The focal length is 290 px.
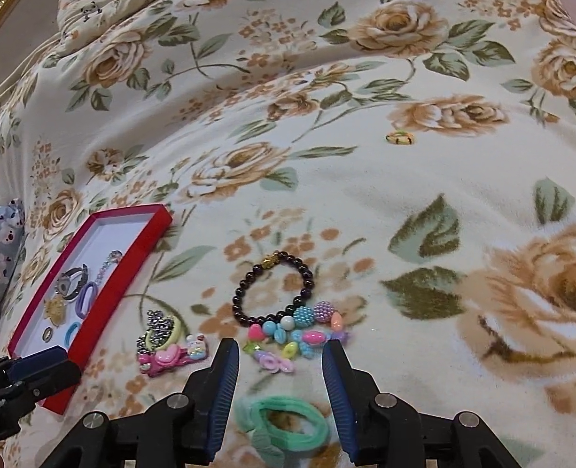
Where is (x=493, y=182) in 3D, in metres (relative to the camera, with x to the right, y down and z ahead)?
(0.170, -0.049, 0.194)

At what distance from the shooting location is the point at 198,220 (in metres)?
0.32

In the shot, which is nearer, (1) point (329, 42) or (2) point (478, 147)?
(2) point (478, 147)

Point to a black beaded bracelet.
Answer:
(274, 290)

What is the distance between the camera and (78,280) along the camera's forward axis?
1.144ft

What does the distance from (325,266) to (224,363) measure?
124mm

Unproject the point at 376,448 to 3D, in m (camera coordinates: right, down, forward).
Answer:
(0.024, 0.055, 0.058)

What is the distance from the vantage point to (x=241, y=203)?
301mm

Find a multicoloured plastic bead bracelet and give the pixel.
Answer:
[299,332]

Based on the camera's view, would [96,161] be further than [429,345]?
Yes

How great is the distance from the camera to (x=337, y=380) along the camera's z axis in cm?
9.0

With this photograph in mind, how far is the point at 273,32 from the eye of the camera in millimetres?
458

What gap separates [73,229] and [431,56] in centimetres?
80.5

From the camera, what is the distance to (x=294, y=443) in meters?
0.11

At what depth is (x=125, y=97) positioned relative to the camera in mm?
502

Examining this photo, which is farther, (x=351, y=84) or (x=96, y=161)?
(x=96, y=161)

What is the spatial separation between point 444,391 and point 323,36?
561 mm

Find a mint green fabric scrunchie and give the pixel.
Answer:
(283, 424)

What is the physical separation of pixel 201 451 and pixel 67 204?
74.7 cm

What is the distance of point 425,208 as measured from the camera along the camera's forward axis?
0.20 meters
